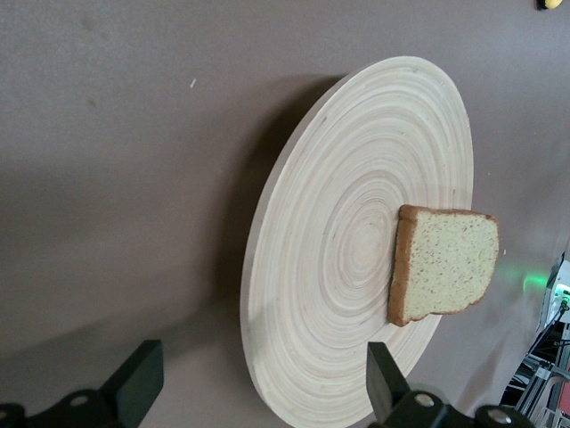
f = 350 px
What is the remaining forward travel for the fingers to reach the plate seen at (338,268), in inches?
4.6 in.
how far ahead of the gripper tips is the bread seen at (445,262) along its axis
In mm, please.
178 mm.
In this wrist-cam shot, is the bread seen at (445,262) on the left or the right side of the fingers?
Right.
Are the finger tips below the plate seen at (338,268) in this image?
Yes.
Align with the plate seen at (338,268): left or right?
Right.
